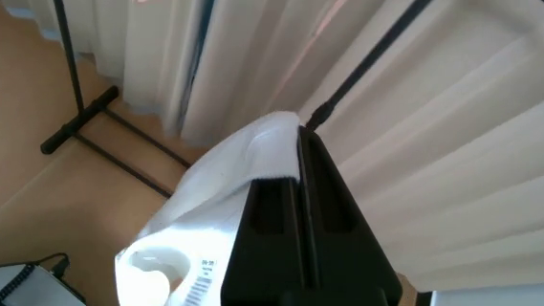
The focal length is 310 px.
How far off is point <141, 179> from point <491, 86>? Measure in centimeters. Straight line: 119.3 centimeters.
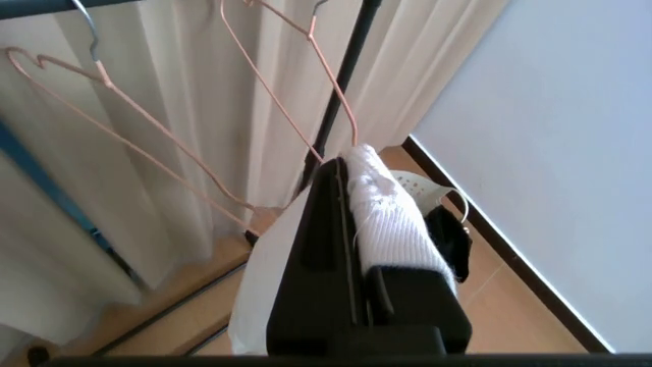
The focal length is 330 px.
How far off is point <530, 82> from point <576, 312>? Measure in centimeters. Straight line: 100.7 centimeters.
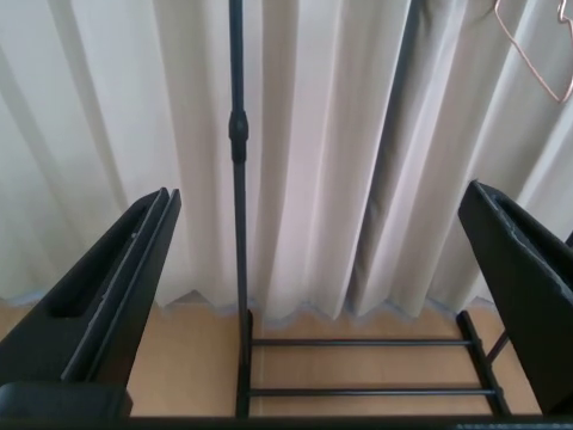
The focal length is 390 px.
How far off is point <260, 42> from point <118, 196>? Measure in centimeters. Straight line: 54.0 centimeters.
